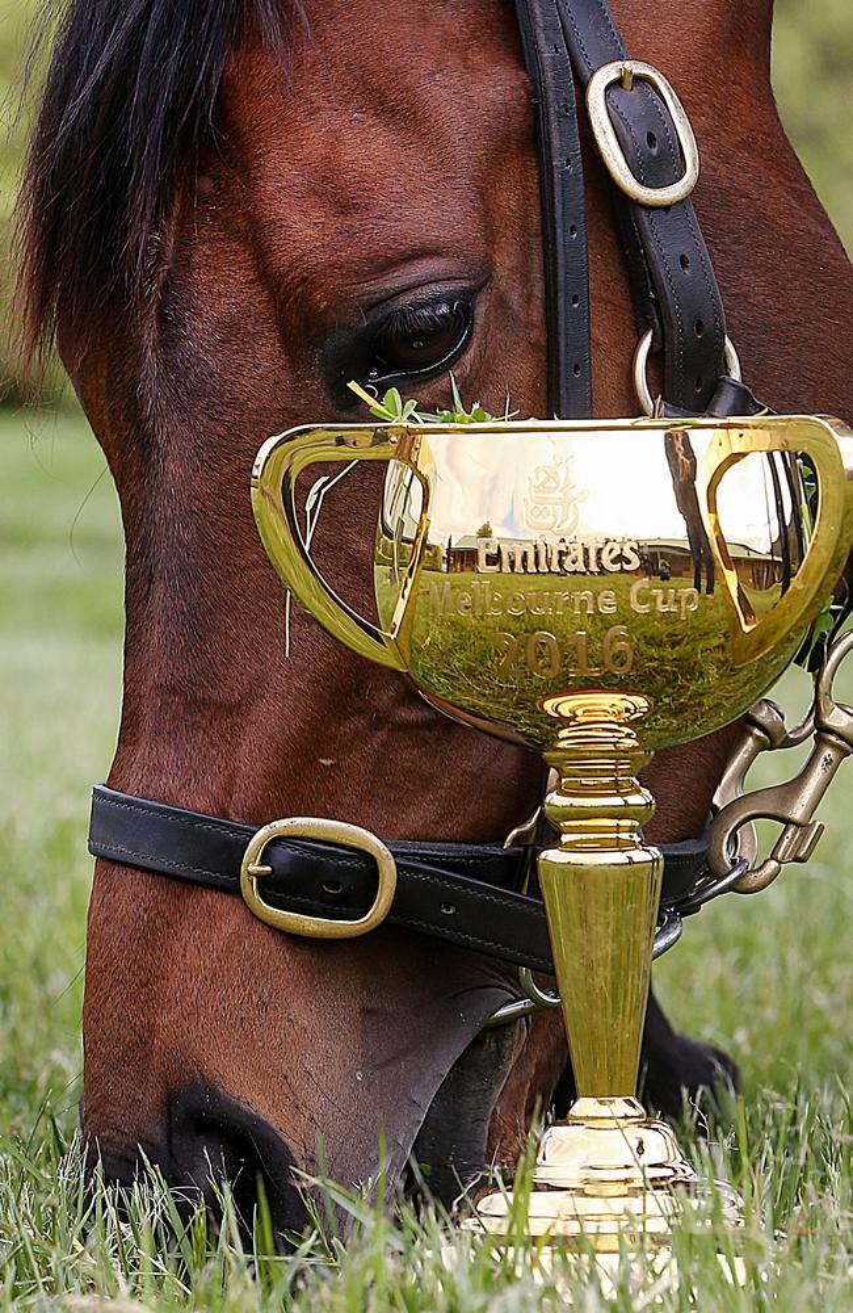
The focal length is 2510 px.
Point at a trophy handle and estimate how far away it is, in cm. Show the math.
Location: (294, 545)
Edges: (307, 430), (362, 655)
Apparent span = √((362 − 307)² + (655 − 430)²) = 232 px
Physical span ≈ 8.6 cm
Depth = focal length × physical span / apparent span = 2510 × 8.6 / 232 = 93.0 cm
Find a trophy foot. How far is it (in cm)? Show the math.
Location: (605, 1195)
Edges: (474, 1205), (731, 1190)
Apparent span = √((731 − 474)² + (1205 − 1190)²) = 257 px
Physical span ≈ 9.1 cm
Depth = focal length × physical span / apparent span = 2510 × 9.1 / 257 = 88.9 cm
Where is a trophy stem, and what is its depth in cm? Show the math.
Location: (603, 999)
Edges: (599, 696), (603, 1259)
Apparent span = √((603 − 599)² + (1259 − 696)²) = 563 px
Physical span ≈ 20.6 cm
Depth = focal length × physical span / apparent span = 2510 × 20.6 / 563 = 91.8 cm
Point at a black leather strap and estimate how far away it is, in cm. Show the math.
Location: (347, 875)
Edges: (89, 833), (677, 901)
Apparent span = √((677 − 89)² + (901 − 833)²) = 592 px
Physical span ≈ 23.2 cm
Depth = focal length × physical span / apparent span = 2510 × 23.2 / 592 = 98.4 cm
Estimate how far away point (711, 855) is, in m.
1.05
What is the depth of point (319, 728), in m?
0.97
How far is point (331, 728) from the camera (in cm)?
97.8
